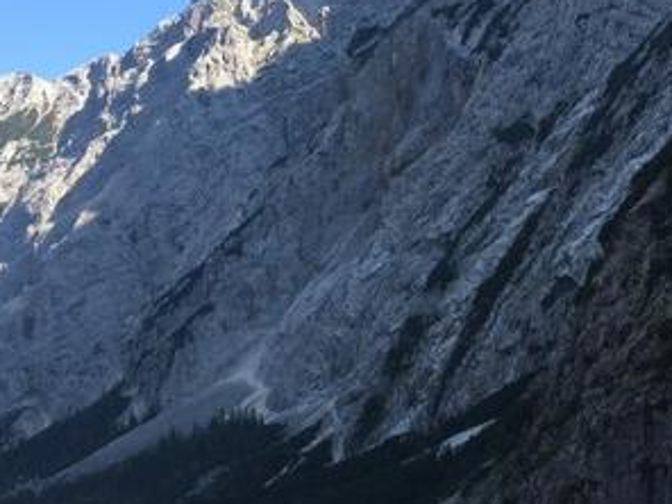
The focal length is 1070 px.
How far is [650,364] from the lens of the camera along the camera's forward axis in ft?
228

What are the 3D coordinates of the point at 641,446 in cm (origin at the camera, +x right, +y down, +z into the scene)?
(1918, 1218, 6729)

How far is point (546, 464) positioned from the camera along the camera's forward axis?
7908 cm

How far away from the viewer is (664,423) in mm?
65103

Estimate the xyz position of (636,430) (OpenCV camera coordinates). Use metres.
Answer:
(19.04, 11.26, 67.77)

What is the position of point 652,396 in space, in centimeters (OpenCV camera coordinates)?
(1982, 901, 6695)

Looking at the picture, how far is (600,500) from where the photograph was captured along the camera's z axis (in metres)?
71.4

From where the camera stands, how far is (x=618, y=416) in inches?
2762

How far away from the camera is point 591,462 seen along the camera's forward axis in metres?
72.6

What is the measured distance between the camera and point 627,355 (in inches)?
2882

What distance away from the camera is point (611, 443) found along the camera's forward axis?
70509 mm

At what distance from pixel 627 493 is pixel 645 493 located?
204 cm

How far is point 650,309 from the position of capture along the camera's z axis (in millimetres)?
74345
